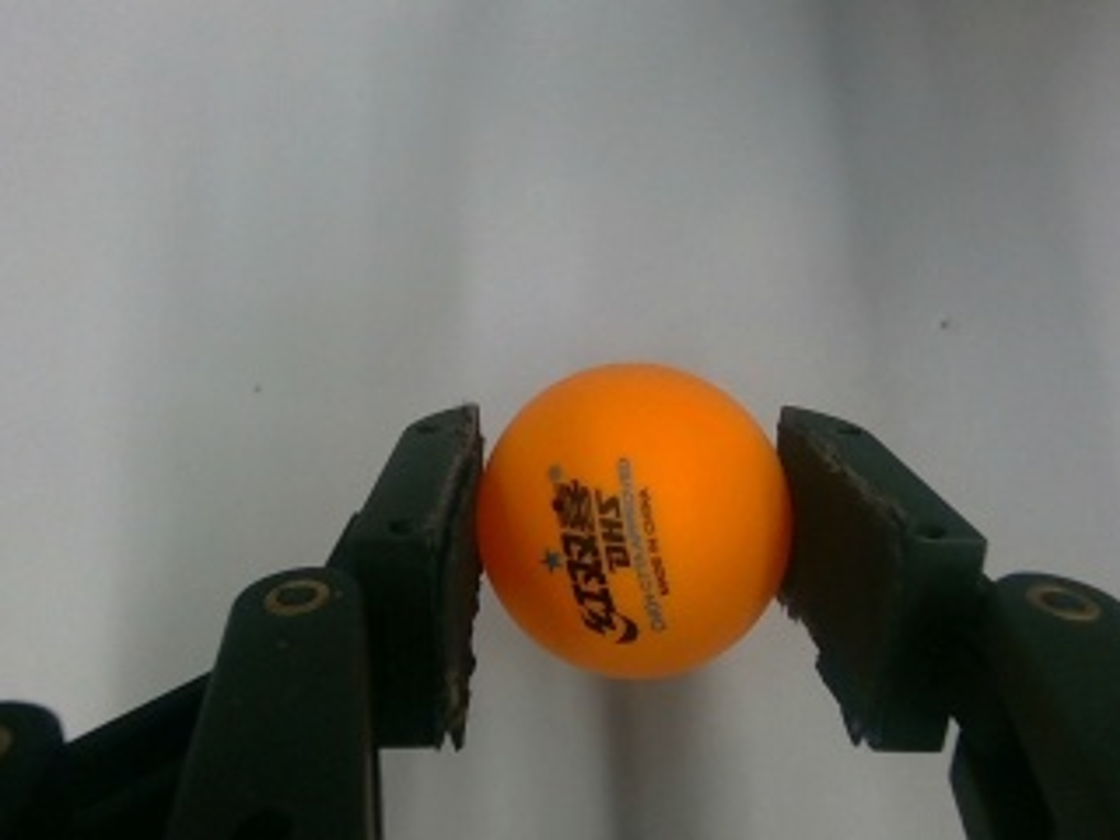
Q: the orange table tennis ball, width
(Unit: centimetres)
A: 3.3cm
